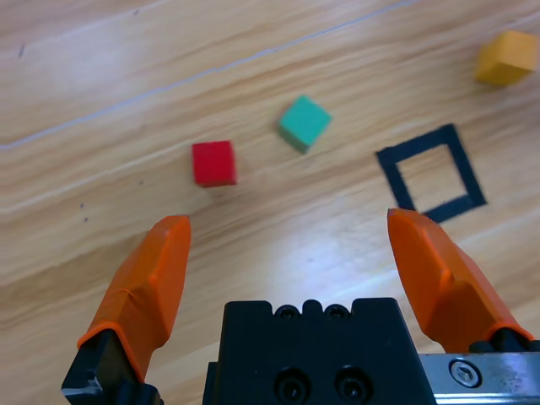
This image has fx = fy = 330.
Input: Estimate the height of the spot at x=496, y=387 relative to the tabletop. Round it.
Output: roughly 30 cm
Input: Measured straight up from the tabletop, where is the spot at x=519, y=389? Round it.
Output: roughly 30 cm
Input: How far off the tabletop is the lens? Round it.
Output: roughly 37 cm
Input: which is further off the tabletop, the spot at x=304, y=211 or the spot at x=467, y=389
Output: the spot at x=467, y=389
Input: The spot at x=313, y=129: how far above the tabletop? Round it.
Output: roughly 4 cm
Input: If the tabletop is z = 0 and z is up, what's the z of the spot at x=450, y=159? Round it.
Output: roughly 0 cm
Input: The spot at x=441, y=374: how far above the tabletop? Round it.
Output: roughly 30 cm
